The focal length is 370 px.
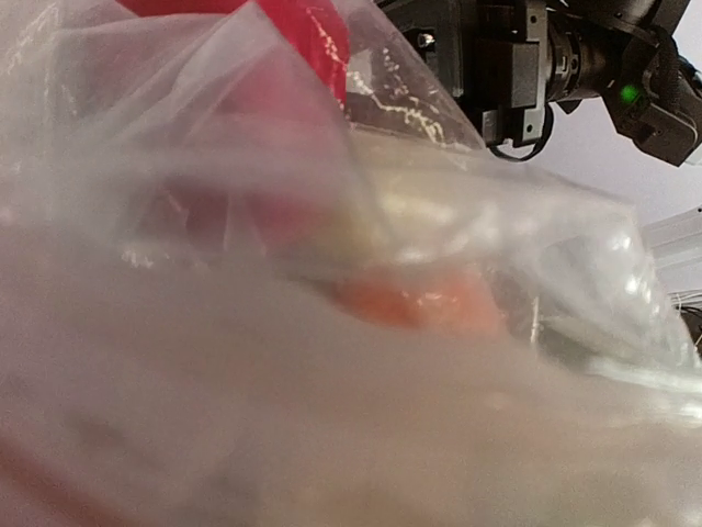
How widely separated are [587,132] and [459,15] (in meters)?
0.526

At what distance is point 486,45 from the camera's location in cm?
12.0

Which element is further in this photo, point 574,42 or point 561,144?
point 561,144

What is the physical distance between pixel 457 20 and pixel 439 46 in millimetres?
14

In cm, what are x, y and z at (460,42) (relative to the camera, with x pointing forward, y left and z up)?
(12.3, -4.0, 9.0)

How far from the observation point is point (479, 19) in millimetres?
118

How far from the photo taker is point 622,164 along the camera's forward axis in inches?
19.42

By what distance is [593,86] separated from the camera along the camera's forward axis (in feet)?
0.538

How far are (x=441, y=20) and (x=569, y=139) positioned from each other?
20.67 inches

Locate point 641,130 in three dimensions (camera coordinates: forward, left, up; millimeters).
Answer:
(161, -165, 82)

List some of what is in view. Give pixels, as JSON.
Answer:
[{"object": "orange fruit", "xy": [428, 302]}]

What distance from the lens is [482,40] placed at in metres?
0.120

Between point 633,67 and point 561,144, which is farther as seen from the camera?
point 561,144

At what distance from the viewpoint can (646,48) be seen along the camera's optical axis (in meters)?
0.135

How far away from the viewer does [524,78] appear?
122 millimetres

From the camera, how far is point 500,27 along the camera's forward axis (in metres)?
0.115

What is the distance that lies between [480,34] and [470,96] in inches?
1.10
